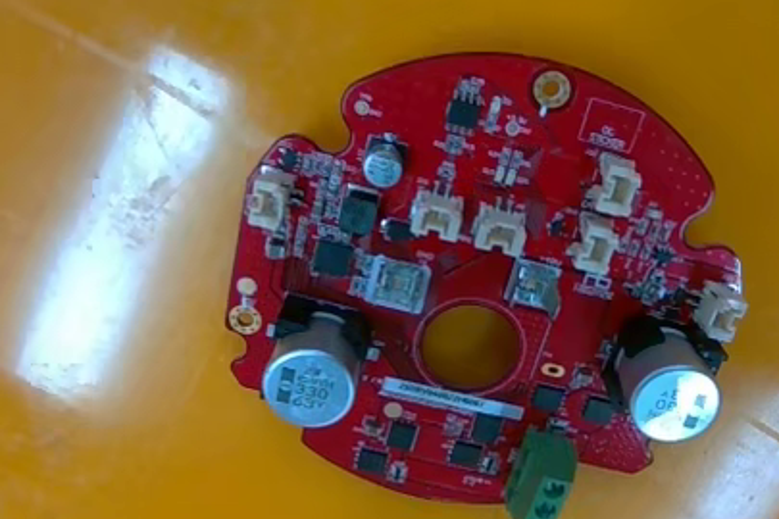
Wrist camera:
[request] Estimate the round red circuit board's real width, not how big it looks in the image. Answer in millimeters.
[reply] The round red circuit board measures 89 millimetres across.
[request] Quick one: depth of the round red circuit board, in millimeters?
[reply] Seen from the camera, the round red circuit board lies at a depth of 139 millimetres.
